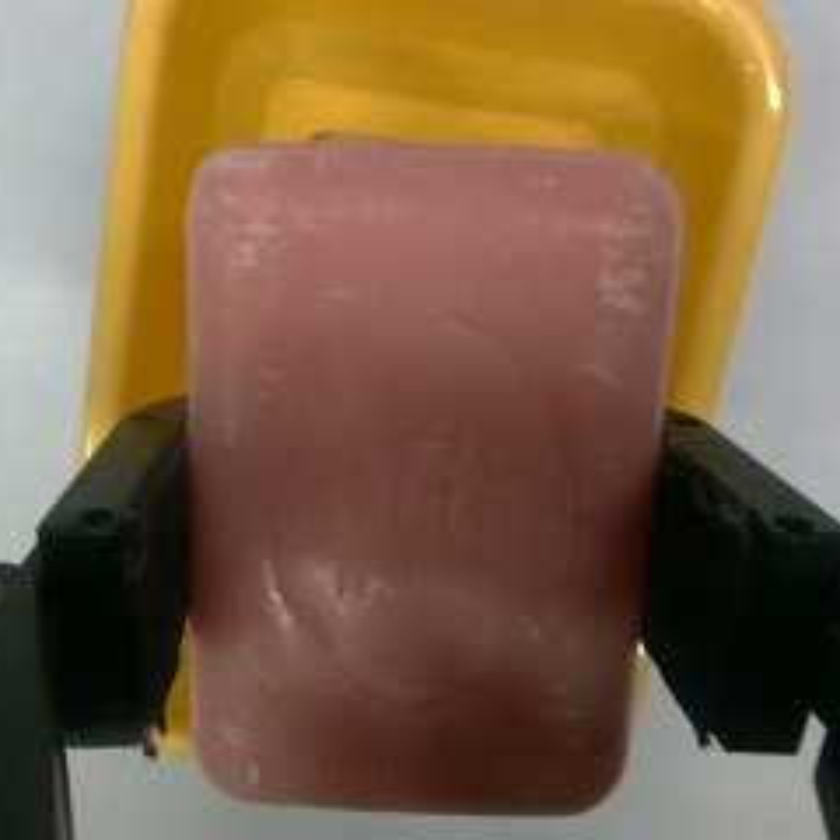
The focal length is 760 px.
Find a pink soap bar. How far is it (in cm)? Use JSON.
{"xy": [435, 285], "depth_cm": 6.8}
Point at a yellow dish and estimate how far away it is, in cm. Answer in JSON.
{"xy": [645, 78], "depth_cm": 11.6}
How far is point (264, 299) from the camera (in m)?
0.068
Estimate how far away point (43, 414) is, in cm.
15.3
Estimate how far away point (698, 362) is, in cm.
11.2
